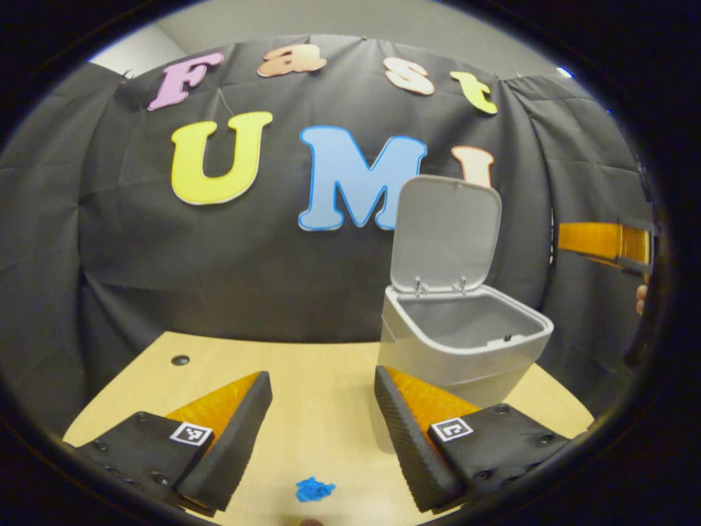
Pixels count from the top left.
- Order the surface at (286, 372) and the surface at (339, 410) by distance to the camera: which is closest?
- The surface at (339, 410)
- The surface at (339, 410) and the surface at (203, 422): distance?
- Roughly 16.2 inches
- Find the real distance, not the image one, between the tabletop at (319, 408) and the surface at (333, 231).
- Roughly 18.2 inches
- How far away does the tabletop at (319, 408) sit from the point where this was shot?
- Roughly 14.8 inches
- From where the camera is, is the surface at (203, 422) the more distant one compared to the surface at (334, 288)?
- Nope
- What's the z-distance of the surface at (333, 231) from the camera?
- Roughly 22.7 inches
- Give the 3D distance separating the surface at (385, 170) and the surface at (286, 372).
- Roughly 24.7 inches
